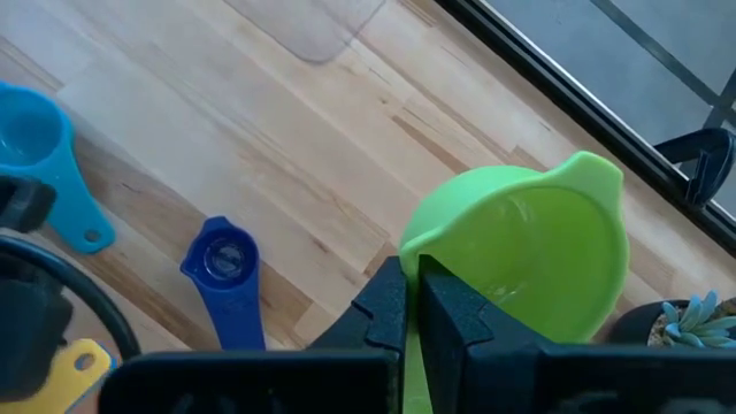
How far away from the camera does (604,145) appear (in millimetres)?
412

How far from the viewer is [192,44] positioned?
340 millimetres

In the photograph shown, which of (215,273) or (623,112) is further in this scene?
(623,112)

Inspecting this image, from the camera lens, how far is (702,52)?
1682 mm

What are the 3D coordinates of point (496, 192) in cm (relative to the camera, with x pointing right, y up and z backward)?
(3.4, 0.4, -10.3)

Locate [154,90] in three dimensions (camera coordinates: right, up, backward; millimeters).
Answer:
(-195, 104, -327)

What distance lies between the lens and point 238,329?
29.3 cm

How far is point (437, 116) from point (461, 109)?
28 mm

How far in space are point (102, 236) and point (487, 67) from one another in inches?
15.48

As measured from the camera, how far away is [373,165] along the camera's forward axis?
35.5 centimetres

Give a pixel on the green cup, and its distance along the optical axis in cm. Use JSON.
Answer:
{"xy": [523, 248], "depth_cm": 13.4}

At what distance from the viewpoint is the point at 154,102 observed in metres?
0.325

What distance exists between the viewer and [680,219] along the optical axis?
0.419 meters

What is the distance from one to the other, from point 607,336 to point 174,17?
52.2 cm

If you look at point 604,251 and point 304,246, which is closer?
point 604,251

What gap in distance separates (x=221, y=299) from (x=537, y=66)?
38.2 cm

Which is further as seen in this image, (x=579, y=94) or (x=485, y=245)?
(x=579, y=94)

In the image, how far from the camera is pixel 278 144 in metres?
0.340
